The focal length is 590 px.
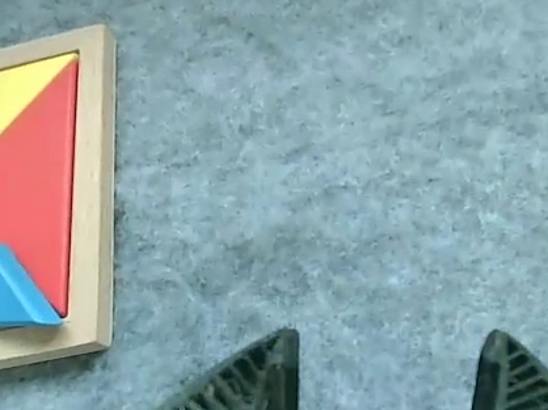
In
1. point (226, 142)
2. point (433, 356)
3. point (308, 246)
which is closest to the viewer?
point (433, 356)

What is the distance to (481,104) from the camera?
178 millimetres

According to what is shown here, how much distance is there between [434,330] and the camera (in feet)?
0.501

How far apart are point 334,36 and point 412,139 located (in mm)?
51

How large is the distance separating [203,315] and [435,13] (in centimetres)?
12.4

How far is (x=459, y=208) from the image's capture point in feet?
0.543

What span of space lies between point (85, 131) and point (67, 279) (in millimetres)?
52

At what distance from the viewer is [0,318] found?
0.175 m

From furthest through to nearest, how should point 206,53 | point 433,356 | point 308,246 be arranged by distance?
1. point 206,53
2. point 308,246
3. point 433,356

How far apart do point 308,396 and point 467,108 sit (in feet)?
0.323

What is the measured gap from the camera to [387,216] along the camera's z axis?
17.1cm

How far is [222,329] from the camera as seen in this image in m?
0.170

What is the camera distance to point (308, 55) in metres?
0.206

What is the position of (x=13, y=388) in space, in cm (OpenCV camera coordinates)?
(-7.6, 5.4, 18.2)

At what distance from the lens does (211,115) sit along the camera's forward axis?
20.6 cm

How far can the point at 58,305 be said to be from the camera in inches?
7.02

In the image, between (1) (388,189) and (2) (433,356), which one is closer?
(2) (433,356)

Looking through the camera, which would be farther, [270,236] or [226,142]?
[226,142]

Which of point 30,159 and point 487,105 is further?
point 30,159

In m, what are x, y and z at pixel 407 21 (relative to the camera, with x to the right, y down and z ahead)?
(0.045, -0.062, 0.200)

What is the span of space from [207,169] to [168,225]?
0.073ft

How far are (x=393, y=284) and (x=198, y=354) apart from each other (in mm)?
59

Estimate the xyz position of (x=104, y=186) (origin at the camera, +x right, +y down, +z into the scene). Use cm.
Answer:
(-5.4, -0.6, 19.7)
